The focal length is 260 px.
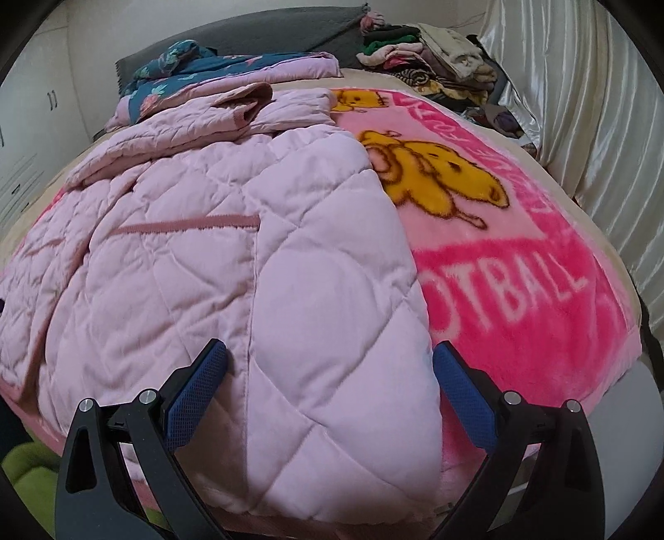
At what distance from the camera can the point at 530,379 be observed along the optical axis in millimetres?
108

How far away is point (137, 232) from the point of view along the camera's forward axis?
14.7 centimetres

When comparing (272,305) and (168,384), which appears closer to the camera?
(168,384)

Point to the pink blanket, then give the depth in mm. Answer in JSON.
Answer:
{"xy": [518, 266], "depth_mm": 161}

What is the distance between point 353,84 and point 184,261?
1005mm

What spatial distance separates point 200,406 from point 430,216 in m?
0.202

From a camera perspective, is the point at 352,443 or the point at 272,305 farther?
the point at 272,305

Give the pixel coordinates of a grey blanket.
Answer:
(282, 37)

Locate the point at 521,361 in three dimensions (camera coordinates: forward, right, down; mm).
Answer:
(115, 115, 54)

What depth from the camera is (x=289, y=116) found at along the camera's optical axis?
275 millimetres

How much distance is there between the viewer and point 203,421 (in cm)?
8.7

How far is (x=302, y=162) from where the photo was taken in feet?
0.625

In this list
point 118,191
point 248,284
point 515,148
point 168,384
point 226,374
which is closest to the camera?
point 168,384

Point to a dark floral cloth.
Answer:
[176, 62]

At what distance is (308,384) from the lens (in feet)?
0.316

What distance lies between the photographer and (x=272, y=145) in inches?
9.08

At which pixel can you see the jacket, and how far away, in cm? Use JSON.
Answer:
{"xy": [233, 258], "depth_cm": 14.0}

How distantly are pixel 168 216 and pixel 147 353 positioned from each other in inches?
4.28

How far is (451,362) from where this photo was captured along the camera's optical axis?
3.43 inches

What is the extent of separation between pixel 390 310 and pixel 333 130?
9.15 inches

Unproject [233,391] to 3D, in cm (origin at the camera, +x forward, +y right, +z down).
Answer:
(9.7, -4.3, 5.2)
